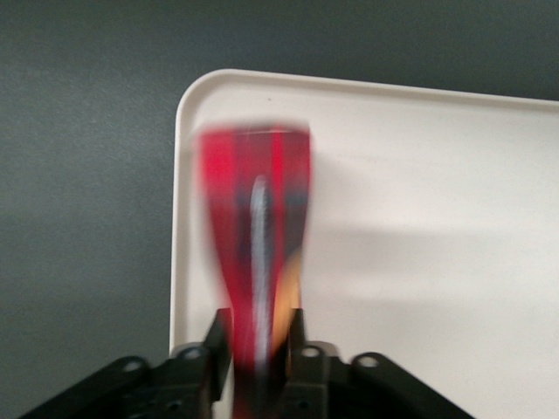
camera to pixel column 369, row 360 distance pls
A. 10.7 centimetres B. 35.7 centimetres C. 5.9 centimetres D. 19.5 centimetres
A
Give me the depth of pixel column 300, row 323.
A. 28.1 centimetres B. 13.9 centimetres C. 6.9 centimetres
B
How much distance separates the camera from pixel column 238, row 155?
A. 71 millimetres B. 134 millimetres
B
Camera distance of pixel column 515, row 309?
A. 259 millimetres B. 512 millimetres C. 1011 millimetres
A
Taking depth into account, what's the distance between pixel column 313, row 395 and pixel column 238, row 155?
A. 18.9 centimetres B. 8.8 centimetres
B
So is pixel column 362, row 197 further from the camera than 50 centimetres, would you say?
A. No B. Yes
A
